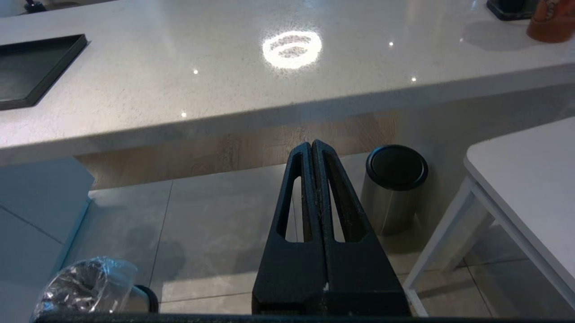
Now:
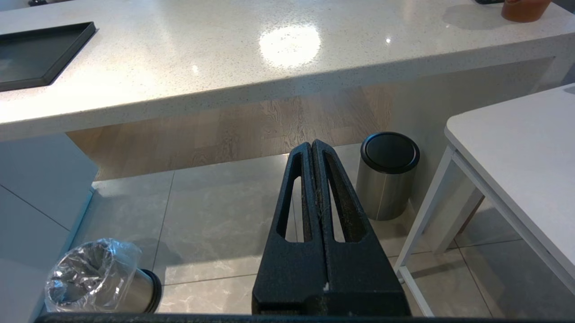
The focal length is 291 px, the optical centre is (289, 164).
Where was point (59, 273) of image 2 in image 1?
[50, 295]
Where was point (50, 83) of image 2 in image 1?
[34, 104]
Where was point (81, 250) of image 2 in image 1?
[73, 269]
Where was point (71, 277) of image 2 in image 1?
[62, 298]
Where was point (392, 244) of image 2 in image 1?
[397, 261]
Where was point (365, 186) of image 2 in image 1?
[370, 201]
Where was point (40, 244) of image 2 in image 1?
[32, 260]
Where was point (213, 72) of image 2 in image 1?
[211, 96]
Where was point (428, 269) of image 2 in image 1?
[435, 289]
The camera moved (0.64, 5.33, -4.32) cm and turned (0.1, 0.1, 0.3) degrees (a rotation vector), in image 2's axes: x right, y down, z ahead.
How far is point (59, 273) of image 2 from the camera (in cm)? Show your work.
Match in image 1: (50, 295)
Lens distortion: small
Corrected for the turn = (50, 295) rotated by (-0.1, -0.1, -0.3) degrees = (50, 297)
Parallax in y = 297 - 273 = 24 px
Pixels from centre = 297 - 164 = 133 px
Depth = (focal length × move down - pixels from centre × move ahead) / parallax = (291 × 5.33 - 133 × (-4.32)) / 24 = (1551.03 - (-574.56)) / 24 = 2125.59 / 24 = 88.6 cm
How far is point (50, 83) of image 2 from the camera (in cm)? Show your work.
Match in image 1: (34, 104)
Lens distortion: small
Corrected for the turn = (34, 104) rotated by (-0.1, -0.1, -0.3) degrees = (33, 106)
Parallax in y = 106 - 83 = 23 px
Pixels from centre = 106 - 164 = -58 px
Depth = (focal length × move down - pixels from centre × move ahead) / parallax = (291 × 5.33 - (-58) × (-4.32)) / 23 = (1551.03 - 250.56) / 23 = 1300.47 / 23 = 56.5 cm
